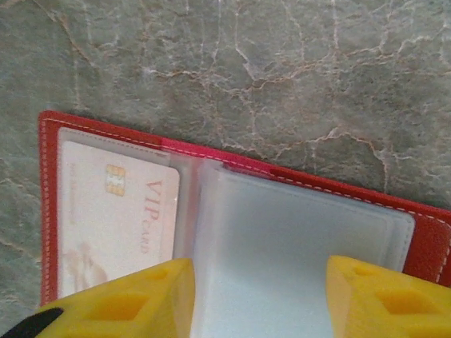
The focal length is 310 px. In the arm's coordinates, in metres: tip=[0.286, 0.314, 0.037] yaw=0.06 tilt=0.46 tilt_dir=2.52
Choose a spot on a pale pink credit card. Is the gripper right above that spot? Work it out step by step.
Pale pink credit card: pixel (117, 211)
Going straight down, the gripper lands at: (274, 248)
Error right in the image ≈ -0.068 m
Error up in the image ≈ 0.004 m
Image right, in the arm's axes = (cos(yaw), sin(yaw)) = (cos(0.06), sin(0.06)) = (0.998, 0.060)
Image up, in the arm's axes = (-sin(yaw), cos(yaw)) = (-0.060, 0.998)
Move = error right × image right + error up × image up = -0.068 × (0.998, 0.060) + 0.004 × (-0.060, 0.998) = (-0.068, 0.000) m
Target = tip + move = (0.286, 0.314) + (-0.068, 0.000) = (0.218, 0.314) m
Distance to move = √((-0.068)² + 0.000²) = 0.068 m
Lined up (within 0.02 m)? 0.068 ≥ 0.02, so no
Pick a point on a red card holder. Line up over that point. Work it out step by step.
Red card holder: pixel (435, 240)
Going straight down, the gripper lands at: (274, 248)
Error right in the image ≈ 0.049 m
Error up in the image ≈ 0.009 m
Image right, in the arm's axes = (cos(yaw), sin(yaw)) = (cos(0.06), sin(0.06)) = (0.998, 0.060)
Image up, in the arm's axes = (-sin(yaw), cos(yaw)) = (-0.060, 0.998)
Move = error right × image right + error up × image up = 0.049 × (0.998, 0.060) + 0.009 × (-0.060, 0.998) = (0.048, 0.012) m
Target = tip + move = (0.286, 0.314) + (0.048, 0.012) = (0.334, 0.326) m
Distance to move = √(0.048² + 0.012²) = 0.049 m
Lined up already (within 0.02 m)? 0.049 ≥ 0.02, so no
